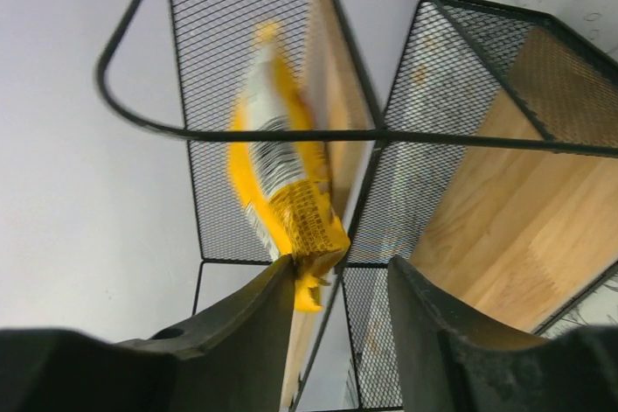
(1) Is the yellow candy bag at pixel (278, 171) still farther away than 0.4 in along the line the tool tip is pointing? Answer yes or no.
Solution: yes
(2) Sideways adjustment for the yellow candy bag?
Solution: 0.9 in to the left
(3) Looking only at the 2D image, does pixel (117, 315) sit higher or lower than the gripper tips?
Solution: lower
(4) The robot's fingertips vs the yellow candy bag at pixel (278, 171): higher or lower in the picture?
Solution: lower
